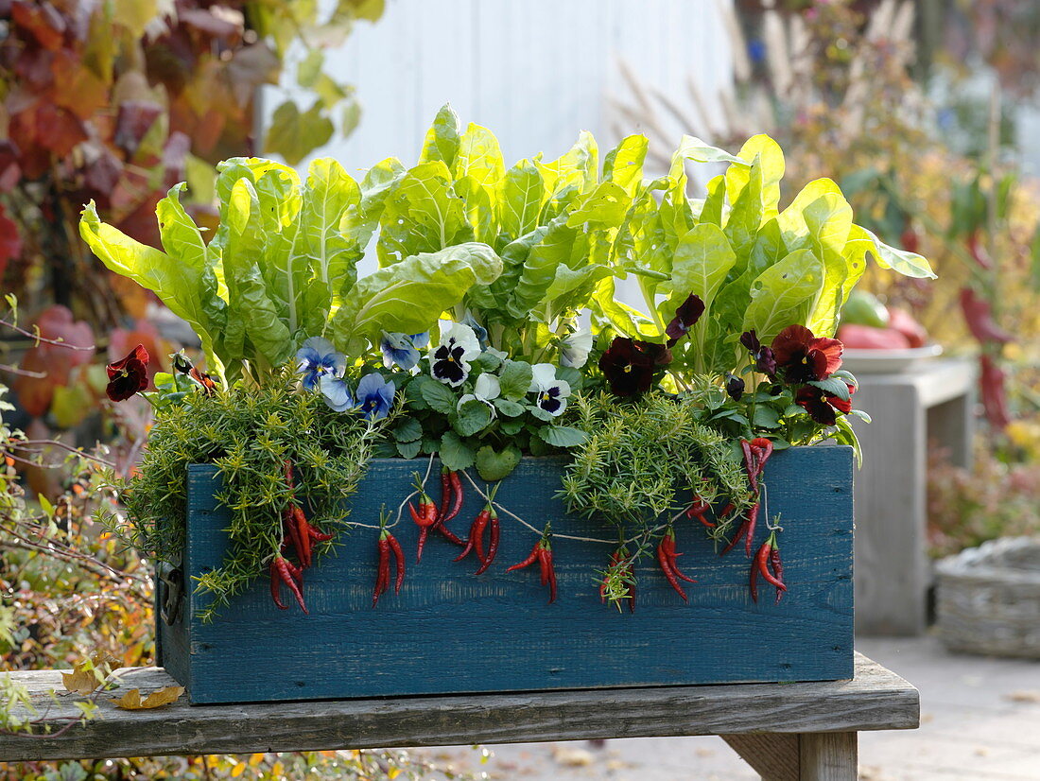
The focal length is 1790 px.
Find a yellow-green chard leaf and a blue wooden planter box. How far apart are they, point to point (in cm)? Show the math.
Yellow-green chard leaf: pixel (251, 277), depth ≈ 158.6 cm
Blue wooden planter box: pixel (512, 603), depth ≈ 159.8 cm
Offset across the image ≈ 37.1 cm
Depth offset = 159.8 − 158.6 = 1.2 cm
Total distance = √(offset across the image² + depth offset²) = √(37.1² + 1.2²) = 37.1 cm
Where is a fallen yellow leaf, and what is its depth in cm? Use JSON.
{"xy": [149, 700], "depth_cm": 154.3}
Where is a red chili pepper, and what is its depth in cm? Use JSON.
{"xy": [542, 562], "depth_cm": 158.4}
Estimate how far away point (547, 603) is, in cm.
160.2
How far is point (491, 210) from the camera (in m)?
1.648
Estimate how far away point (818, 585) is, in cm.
163.2
